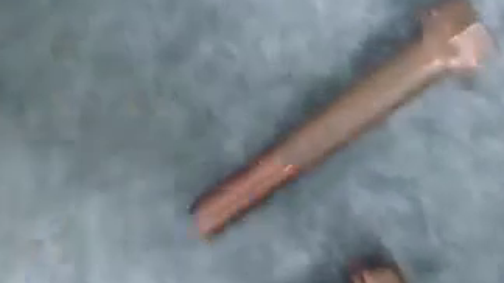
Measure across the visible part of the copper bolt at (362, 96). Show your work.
Actual span: about 7.2 cm
Endpoints: (200, 199), (480, 22)
Span in pixels = sqrt((480 - 200)^2 + (199 - 22)^2) = 331 px
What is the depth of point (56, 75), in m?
0.161
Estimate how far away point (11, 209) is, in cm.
17.3
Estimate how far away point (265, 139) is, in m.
0.161
